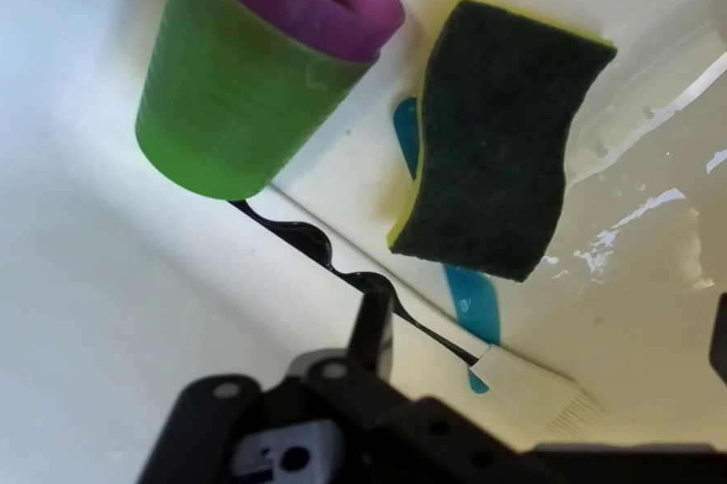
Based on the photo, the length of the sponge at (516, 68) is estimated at 4.5 inches.
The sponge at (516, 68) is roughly 2.7 inches across.
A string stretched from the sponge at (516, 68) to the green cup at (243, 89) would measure 4.3 inches.
